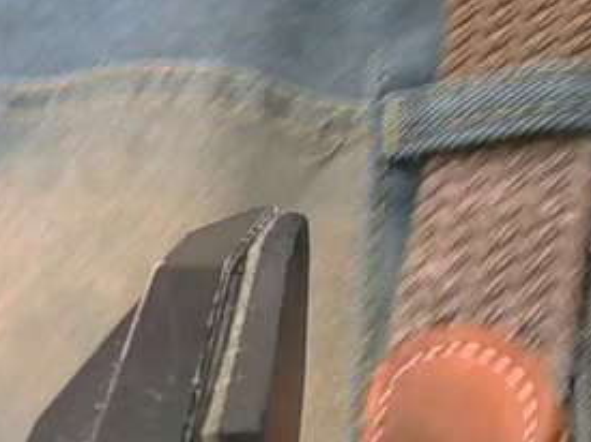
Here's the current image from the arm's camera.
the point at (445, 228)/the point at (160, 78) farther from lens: the point at (160, 78)
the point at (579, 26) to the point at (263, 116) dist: 62mm
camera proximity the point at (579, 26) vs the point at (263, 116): the point at (579, 26)
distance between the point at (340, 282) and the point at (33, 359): 58mm
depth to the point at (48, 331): 161mm
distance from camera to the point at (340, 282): 145mm
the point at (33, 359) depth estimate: 159mm
